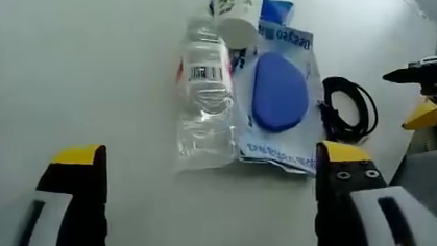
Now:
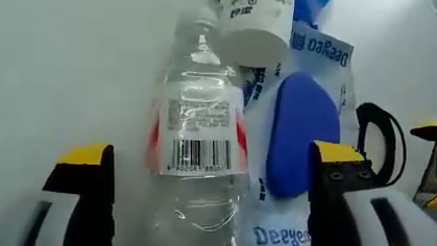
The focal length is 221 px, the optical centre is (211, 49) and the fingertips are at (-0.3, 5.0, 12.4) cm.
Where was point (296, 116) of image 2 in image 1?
[271, 79]
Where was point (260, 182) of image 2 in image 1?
[248, 117]
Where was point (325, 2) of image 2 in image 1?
[290, 8]
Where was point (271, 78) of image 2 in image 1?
[251, 56]
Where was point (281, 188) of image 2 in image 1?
[264, 121]
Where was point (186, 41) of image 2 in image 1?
[194, 29]
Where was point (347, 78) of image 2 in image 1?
[310, 56]
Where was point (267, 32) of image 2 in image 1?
[240, 19]
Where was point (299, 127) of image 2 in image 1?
[275, 86]
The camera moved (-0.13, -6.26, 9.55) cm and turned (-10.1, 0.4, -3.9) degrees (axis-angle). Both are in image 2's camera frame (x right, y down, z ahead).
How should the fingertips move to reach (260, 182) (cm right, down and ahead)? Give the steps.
In image 1: (248, 117)
Lens distortion: too large to triangulate
Depth ≈ 13.3 cm
Right of the camera ≈ 3.5 cm
Down from the camera ≈ 9.4 cm
From the fingertips = (right, down, depth) - fingertips = (3.5, 9.4, 13.3) - (-0.3, 5.0, 12.4) = (3.8, 4.4, 0.9) cm
Would the fingertips close on that exact spot? no
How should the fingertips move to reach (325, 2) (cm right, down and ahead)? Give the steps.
In image 1: (290, 8)
Lens distortion: too large to triangulate
Depth ≈ 23.7 cm
Right of the camera ≈ 13.9 cm
Down from the camera ≈ -5.7 cm
From the fingertips = (right, down, depth) - fingertips = (13.9, -5.7, 23.7) - (-0.3, 5.0, 12.4) = (14.2, -10.7, 11.3) cm
Would the fingertips close on that exact spot? no
